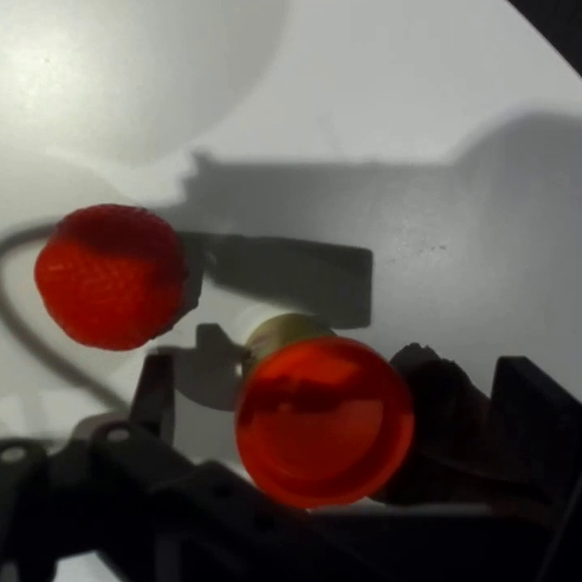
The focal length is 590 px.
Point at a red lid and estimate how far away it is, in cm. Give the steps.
Pixel: (323, 425)
Edges: (235, 434), (412, 408)
Size in the image = √((412 − 235)² + (434 − 408)²) = 179 px
Physical size ≈ 5.1 cm
Distance = focal length × physical size ÷ size in the image = 590 × 5.1 ÷ 179 = 16.8 cm
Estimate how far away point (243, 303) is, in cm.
21.4
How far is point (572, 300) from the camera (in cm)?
22.0
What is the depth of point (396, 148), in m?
0.20
